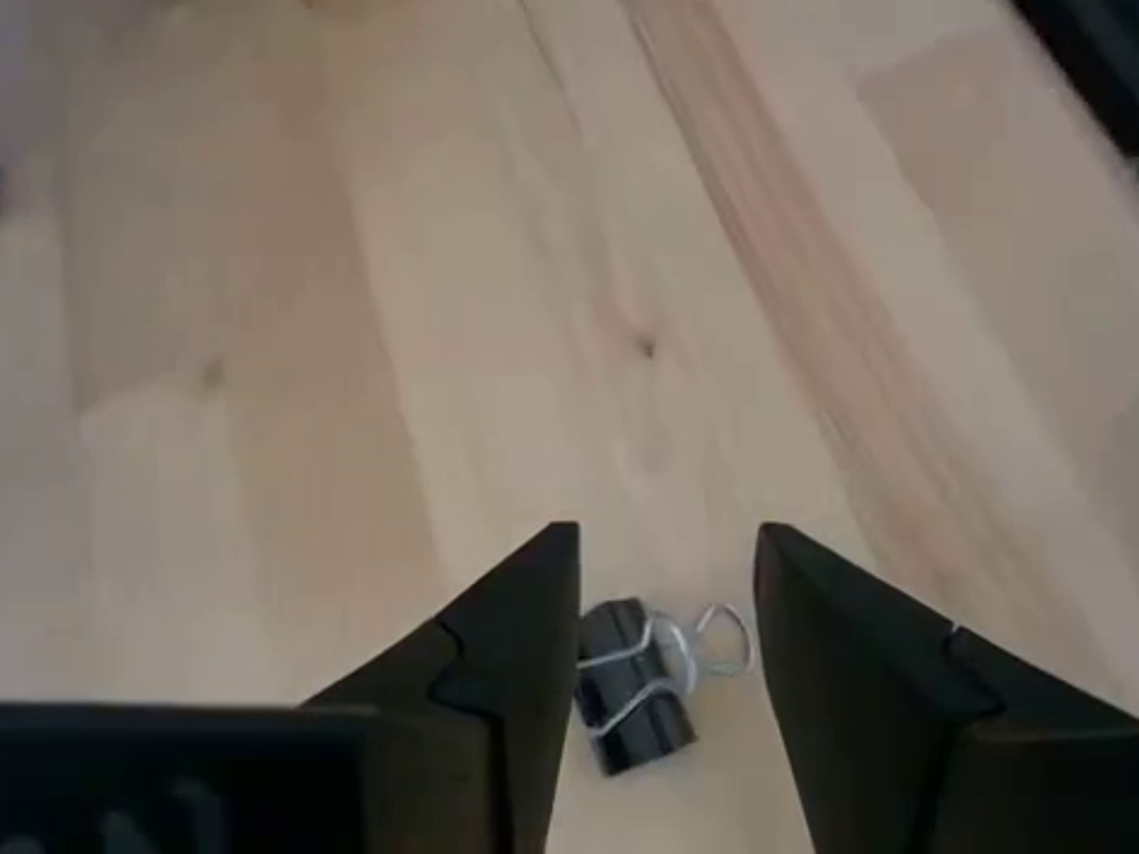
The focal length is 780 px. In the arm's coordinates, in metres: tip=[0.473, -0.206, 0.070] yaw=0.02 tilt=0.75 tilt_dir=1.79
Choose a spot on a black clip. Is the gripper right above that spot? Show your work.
Black clip: pixel (631, 693)
Going straight down, the gripper lands at: (698, 628)
Error right in the image ≈ -0.014 m
Error up in the image ≈ -0.014 m
Image right, in the arm's axes = (cos(yaw), sin(yaw)) = (cos(0.02), sin(0.02)) = (1.000, 0.020)
Image up, in the arm's axes = (-sin(yaw), cos(yaw)) = (-0.020, 1.000)
Move = error right · image right + error up · image up = -0.014 · (1.000, 0.020) + (-0.014) · (-0.020, 1.000) = (-0.014, -0.014) m
Goal = tip + move = (0.473, -0.206) + (-0.014, -0.014) = (0.459, -0.220) m
Distance to move = √((-0.014)² + (-0.014)²) = 0.01980 m
Lined up (within 0.02 m)? 0.01980 < 0.02, so yes
